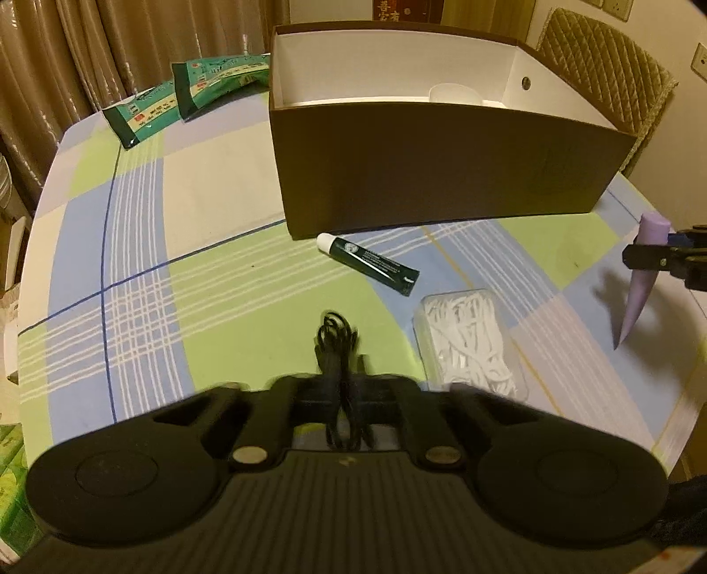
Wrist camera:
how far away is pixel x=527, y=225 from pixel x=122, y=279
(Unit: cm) 38.3 cm
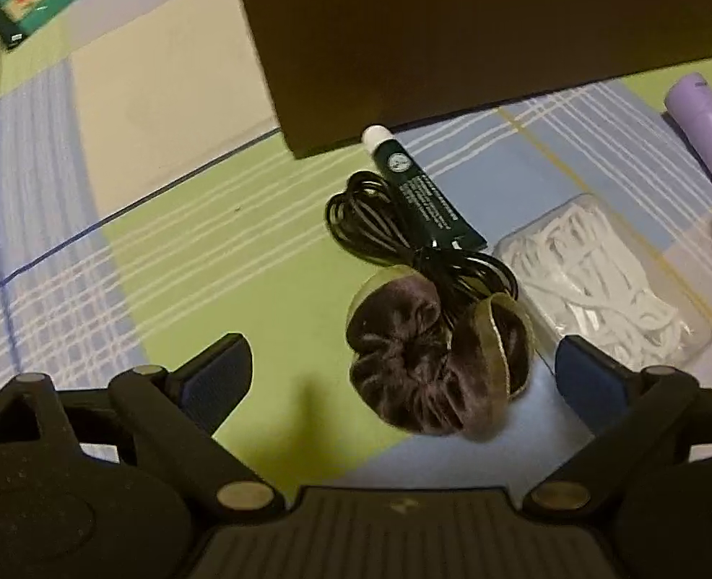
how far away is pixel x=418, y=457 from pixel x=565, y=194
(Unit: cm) 14.0 cm
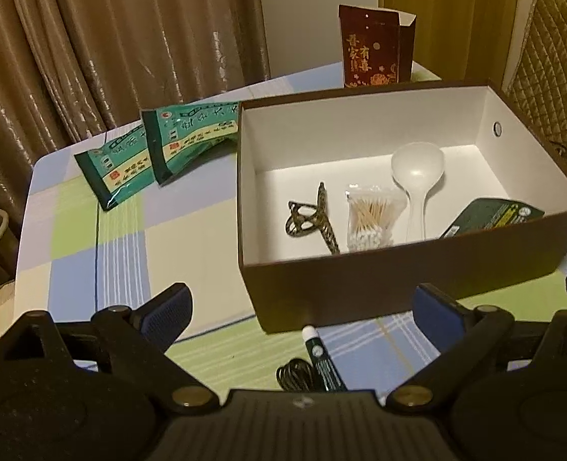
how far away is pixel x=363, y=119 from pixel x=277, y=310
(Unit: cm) 27.4 cm
